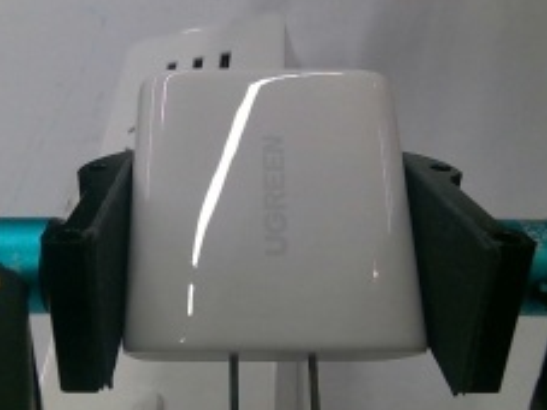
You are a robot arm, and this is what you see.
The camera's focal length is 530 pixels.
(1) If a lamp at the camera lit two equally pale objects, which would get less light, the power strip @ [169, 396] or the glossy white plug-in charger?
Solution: the power strip
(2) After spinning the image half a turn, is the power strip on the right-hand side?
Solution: yes
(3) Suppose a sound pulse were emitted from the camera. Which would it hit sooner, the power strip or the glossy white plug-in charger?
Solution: the glossy white plug-in charger
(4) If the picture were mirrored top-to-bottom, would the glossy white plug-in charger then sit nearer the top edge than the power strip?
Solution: no
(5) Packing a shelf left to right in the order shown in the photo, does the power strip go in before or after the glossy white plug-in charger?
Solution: before
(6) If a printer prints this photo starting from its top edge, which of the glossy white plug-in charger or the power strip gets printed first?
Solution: the glossy white plug-in charger
